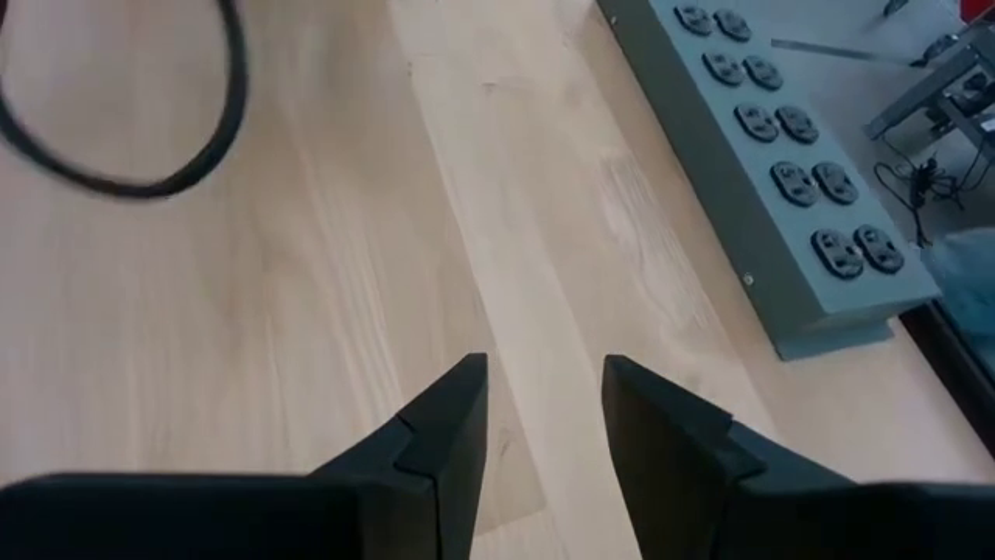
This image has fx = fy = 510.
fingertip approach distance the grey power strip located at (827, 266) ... 6.7in
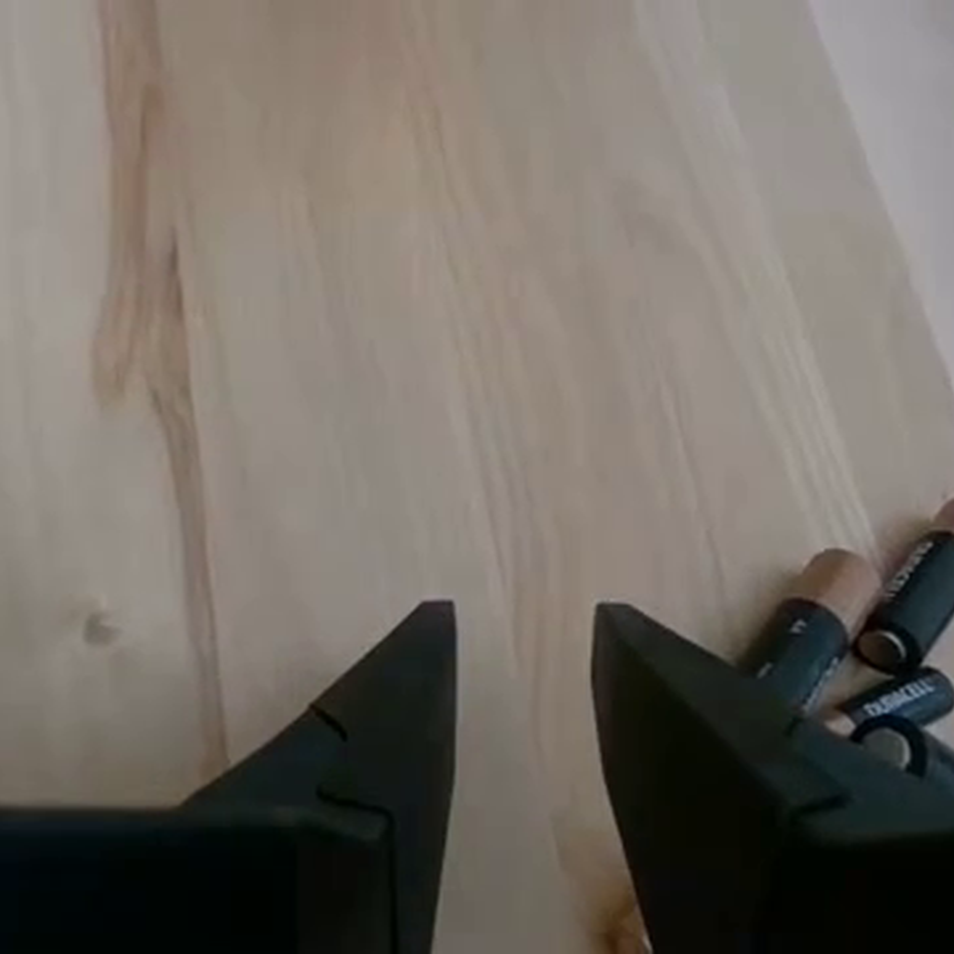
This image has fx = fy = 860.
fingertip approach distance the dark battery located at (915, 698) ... 1.4in
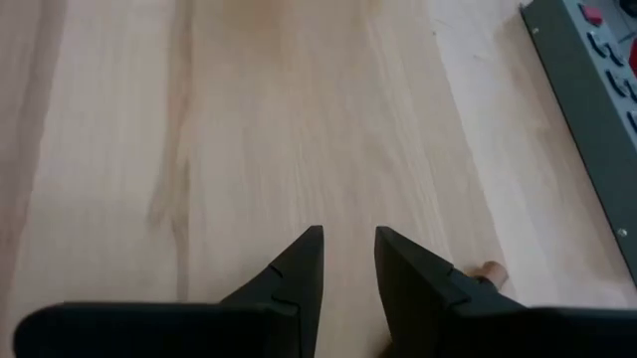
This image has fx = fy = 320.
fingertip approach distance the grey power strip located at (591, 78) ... 9.2in
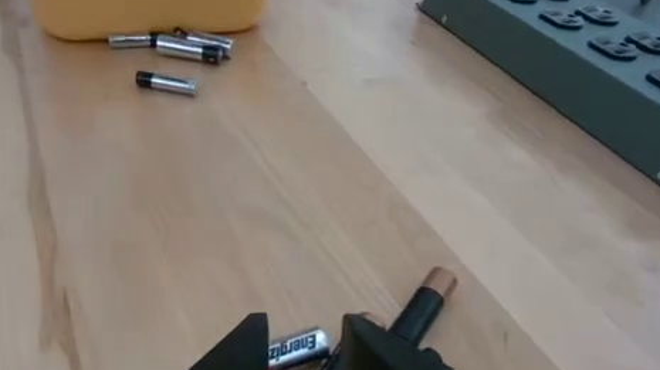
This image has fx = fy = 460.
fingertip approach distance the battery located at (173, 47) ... 11.1in
